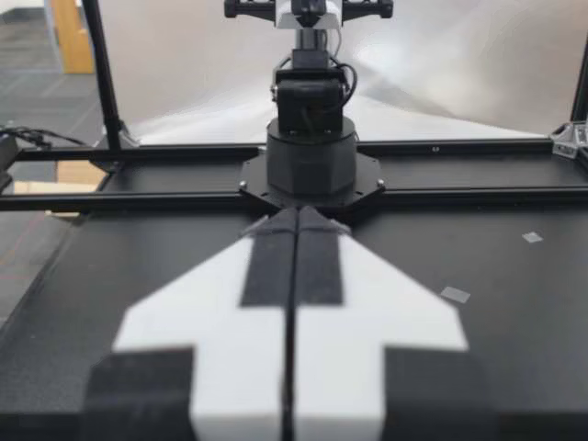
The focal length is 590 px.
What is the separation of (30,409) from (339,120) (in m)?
0.44

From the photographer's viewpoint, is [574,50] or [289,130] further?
[574,50]

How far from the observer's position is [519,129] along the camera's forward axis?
1.07 metres

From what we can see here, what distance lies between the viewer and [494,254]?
2.294 feet

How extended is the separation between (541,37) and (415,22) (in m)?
0.21

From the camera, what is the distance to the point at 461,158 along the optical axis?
0.96m

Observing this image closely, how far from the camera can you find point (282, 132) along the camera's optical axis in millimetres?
708

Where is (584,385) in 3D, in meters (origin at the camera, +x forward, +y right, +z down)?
(0.507, 0.255, 0.136)

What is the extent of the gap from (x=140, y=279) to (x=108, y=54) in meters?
0.50

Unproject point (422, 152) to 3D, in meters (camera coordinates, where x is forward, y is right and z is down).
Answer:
(0.979, 0.219, -0.127)

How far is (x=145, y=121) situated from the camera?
1.07 m

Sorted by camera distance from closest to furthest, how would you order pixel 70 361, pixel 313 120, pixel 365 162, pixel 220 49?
pixel 70 361 → pixel 313 120 → pixel 365 162 → pixel 220 49

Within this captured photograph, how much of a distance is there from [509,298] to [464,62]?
55.3cm

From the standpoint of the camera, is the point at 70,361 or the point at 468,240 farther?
the point at 468,240

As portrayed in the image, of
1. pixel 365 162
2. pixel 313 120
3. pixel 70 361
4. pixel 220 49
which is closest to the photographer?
pixel 70 361

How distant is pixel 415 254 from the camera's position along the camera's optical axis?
70.3cm

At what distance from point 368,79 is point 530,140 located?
0.982 feet

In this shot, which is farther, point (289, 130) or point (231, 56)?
point (231, 56)

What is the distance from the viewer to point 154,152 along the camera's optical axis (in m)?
0.99

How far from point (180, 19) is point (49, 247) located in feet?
1.50

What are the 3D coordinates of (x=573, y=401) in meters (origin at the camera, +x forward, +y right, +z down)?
(0.492, 0.238, 0.145)

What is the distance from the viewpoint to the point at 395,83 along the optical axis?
3.484 ft

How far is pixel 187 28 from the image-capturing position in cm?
98.3
